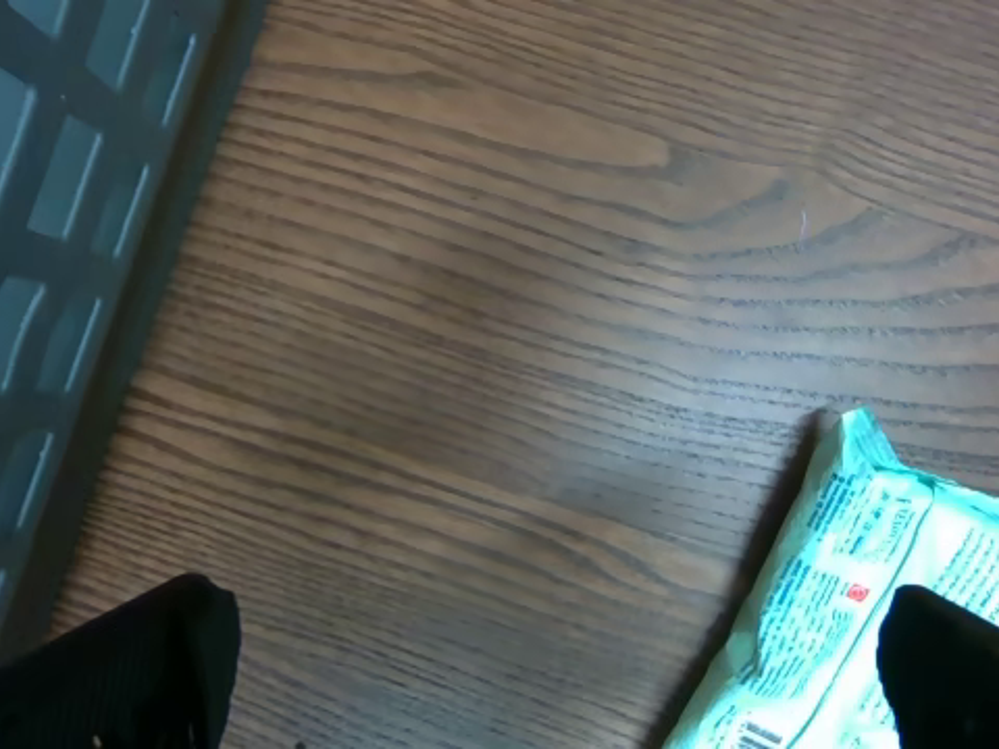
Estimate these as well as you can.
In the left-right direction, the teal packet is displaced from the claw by ninety-two millimetres to the right.
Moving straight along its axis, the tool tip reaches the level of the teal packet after seventy-four millimetres.
